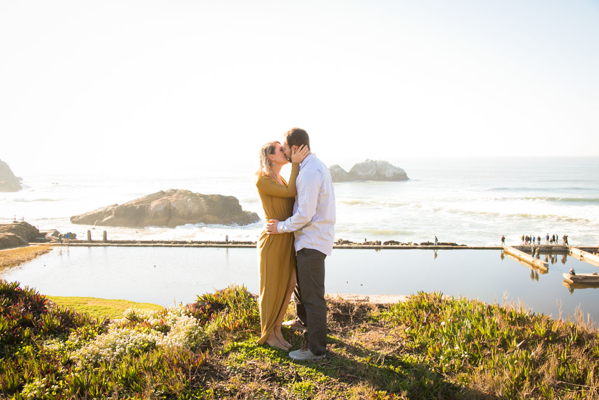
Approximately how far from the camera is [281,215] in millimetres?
3756

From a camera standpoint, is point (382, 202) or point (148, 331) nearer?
point (148, 331)

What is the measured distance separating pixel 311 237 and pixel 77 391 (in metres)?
2.22

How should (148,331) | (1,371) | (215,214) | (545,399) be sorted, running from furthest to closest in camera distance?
(215,214) > (148,331) > (1,371) > (545,399)

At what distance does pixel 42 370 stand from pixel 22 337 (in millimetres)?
1278

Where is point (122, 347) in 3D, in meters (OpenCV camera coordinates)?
(-1.70, 1.42, 3.85)

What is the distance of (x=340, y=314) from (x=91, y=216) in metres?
45.6

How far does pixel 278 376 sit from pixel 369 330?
1.56m

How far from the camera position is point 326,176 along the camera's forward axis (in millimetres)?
3516

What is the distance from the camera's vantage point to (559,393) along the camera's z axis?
3047 mm

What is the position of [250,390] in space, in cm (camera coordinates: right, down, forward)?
(-38, 148, 312)

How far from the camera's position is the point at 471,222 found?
39.1m

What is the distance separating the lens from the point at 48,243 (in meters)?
29.5

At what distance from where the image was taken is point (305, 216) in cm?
343

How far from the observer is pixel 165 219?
4397cm

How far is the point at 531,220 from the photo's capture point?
39.4 m

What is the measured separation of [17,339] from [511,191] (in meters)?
75.9

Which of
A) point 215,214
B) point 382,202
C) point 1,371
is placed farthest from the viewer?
point 382,202

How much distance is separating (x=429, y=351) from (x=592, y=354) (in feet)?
4.70

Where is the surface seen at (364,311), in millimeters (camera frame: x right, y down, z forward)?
(839, 1438, 5160)

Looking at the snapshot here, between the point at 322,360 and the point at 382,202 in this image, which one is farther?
the point at 382,202

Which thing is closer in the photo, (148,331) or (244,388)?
(244,388)

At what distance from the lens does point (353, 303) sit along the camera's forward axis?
521 centimetres
